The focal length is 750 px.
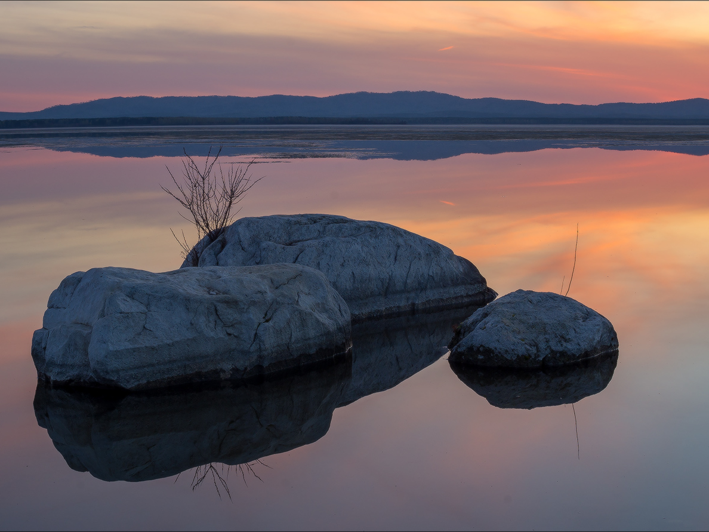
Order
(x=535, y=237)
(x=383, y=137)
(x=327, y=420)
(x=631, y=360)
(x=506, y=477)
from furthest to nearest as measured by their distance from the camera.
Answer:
(x=383, y=137), (x=535, y=237), (x=631, y=360), (x=327, y=420), (x=506, y=477)

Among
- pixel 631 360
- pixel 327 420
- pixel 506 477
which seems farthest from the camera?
pixel 631 360

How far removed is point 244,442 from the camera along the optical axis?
270 inches

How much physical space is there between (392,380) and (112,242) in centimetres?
891

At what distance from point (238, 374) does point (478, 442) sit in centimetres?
282

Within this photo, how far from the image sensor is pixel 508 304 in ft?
30.5

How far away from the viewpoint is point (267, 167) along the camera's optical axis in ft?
105

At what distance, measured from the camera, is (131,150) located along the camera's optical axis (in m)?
44.8

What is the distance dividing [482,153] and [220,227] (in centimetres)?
3151

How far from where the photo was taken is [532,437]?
6786 mm

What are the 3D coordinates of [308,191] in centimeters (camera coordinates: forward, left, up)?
(2322, 143, 229)

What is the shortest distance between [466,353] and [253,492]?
3.77 metres

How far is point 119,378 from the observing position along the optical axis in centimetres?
768

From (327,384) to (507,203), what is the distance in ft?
45.1

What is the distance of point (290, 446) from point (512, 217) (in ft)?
42.2

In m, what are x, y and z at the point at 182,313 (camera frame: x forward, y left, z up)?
(7.90, 1.80, -0.50)

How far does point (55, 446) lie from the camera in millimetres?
6768

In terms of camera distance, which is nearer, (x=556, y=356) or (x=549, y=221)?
(x=556, y=356)

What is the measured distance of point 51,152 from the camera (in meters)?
43.2

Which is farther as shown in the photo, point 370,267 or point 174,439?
point 370,267

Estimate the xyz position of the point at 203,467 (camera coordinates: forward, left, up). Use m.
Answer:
(6.37, 1.28, -1.71)

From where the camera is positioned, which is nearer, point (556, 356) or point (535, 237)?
point (556, 356)

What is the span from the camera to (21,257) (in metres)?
14.0
